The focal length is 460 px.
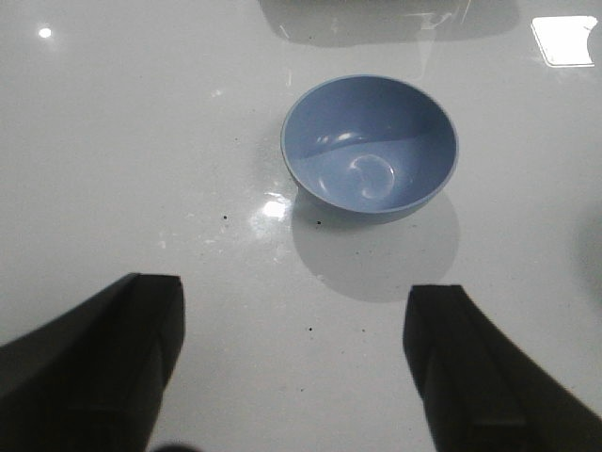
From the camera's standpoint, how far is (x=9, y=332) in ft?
1.11

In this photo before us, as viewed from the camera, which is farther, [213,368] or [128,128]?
[128,128]

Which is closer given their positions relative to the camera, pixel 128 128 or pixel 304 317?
pixel 304 317

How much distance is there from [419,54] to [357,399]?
0.34 metres

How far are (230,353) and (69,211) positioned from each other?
0.19 meters

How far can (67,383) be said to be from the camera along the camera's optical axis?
0.247ft

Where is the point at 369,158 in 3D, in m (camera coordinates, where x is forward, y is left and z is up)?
(0.408, -0.060, 0.041)

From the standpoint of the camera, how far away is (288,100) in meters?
0.45

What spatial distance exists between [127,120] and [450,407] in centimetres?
42.6

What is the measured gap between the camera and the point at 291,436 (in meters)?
0.30

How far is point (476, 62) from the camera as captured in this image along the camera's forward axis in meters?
0.47

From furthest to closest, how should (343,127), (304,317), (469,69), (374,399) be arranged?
(469,69), (343,127), (304,317), (374,399)

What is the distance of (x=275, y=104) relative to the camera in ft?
1.47

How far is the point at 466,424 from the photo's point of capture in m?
0.07

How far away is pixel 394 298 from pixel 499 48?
300 millimetres

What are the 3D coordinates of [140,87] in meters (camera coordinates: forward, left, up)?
(0.464, 0.161, 0.118)

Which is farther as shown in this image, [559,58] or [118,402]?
[559,58]

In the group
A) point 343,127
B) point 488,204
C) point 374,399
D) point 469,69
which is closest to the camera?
point 374,399

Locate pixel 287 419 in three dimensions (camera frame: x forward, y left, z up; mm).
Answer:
(305, 9, -141)

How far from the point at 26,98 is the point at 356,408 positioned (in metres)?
0.42

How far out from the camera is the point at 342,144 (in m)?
0.41

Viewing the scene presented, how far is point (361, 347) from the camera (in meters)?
0.33

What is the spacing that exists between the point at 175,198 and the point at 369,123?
18.2cm
